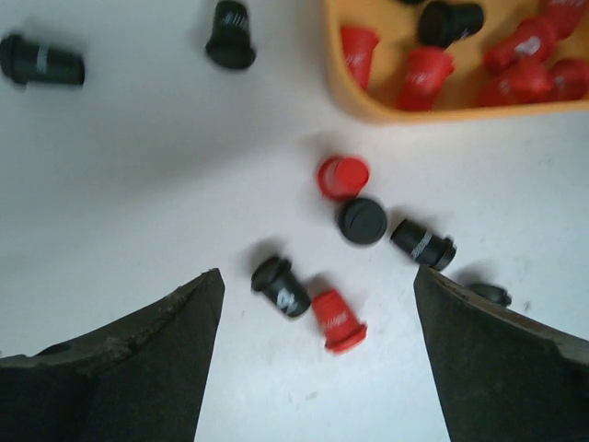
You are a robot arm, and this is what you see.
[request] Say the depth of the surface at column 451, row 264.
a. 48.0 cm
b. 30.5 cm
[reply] b
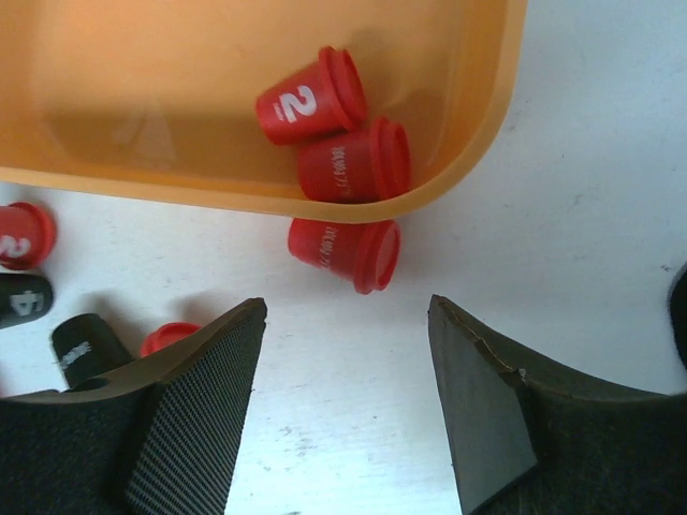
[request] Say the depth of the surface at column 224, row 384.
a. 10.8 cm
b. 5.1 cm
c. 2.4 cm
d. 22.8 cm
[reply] a
